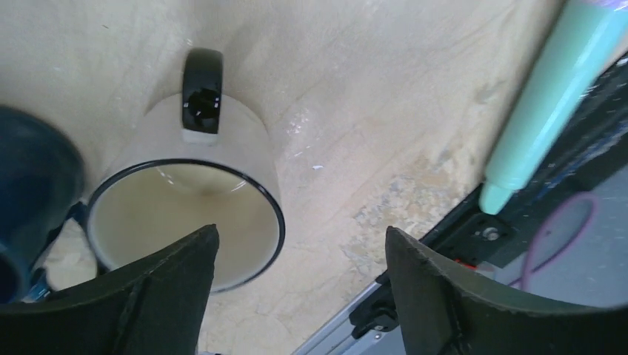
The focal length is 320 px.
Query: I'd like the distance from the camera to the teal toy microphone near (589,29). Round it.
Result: 18 cm.
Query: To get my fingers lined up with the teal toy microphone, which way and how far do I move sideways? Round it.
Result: 16 cm to the right.
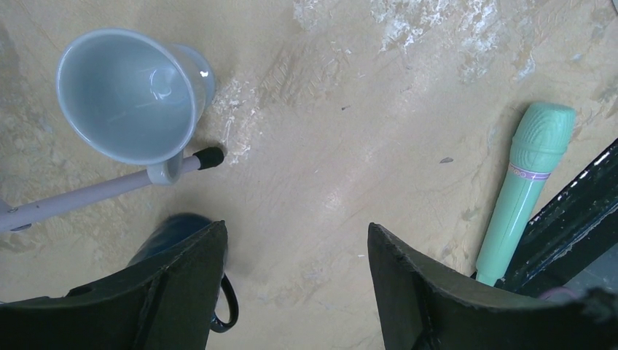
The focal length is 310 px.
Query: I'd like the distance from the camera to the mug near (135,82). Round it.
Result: 24 cm.
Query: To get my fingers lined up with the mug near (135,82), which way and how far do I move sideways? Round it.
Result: 13 cm to the left.
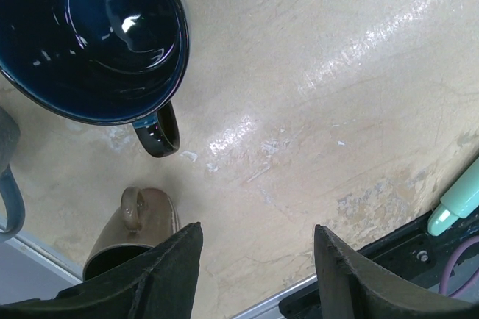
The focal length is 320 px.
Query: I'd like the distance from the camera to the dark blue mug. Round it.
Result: 21 cm.
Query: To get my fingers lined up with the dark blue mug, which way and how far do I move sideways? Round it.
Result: 12 cm to the left.
